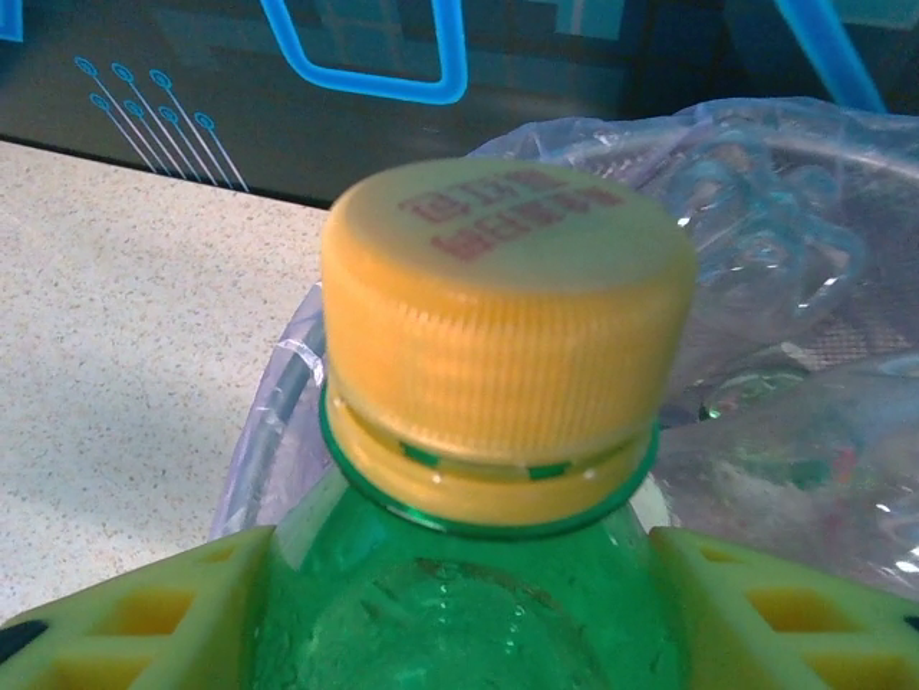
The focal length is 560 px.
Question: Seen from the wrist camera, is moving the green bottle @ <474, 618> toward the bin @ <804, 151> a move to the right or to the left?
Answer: right

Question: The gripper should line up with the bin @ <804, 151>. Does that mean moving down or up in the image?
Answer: up

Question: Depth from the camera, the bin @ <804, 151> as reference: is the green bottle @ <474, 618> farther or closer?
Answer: closer

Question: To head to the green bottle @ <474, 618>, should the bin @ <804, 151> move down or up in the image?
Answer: down

